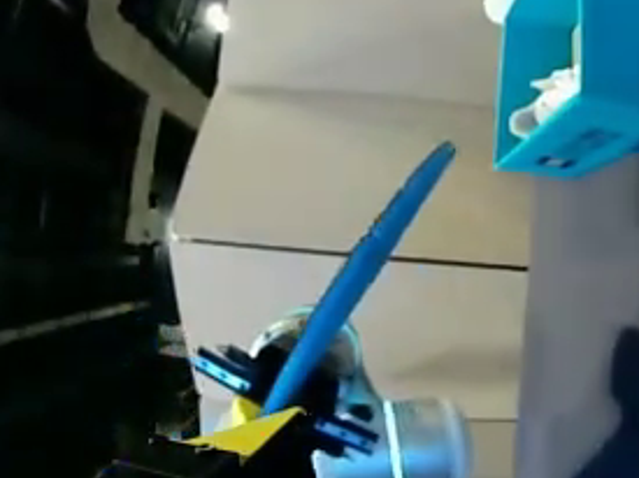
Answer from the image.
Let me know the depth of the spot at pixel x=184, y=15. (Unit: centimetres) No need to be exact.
It's 493 cm away.
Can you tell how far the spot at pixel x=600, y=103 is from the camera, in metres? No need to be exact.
About 0.42 m from the camera.
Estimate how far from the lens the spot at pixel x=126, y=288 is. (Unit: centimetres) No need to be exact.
I'd say 526 cm.
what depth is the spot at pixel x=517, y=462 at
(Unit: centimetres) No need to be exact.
It's 92 cm away.
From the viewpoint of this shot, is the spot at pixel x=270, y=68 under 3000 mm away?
Yes
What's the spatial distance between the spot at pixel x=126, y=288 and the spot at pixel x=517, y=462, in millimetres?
Best guess: 5070 mm.
